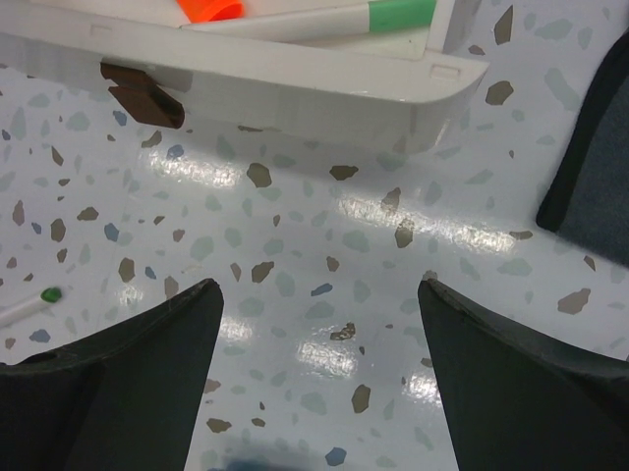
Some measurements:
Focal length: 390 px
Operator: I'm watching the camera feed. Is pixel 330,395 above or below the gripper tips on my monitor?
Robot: Below.
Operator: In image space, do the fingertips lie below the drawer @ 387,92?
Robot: Yes.
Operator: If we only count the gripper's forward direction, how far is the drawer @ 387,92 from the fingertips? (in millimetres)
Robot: Approximately 32 millimetres.
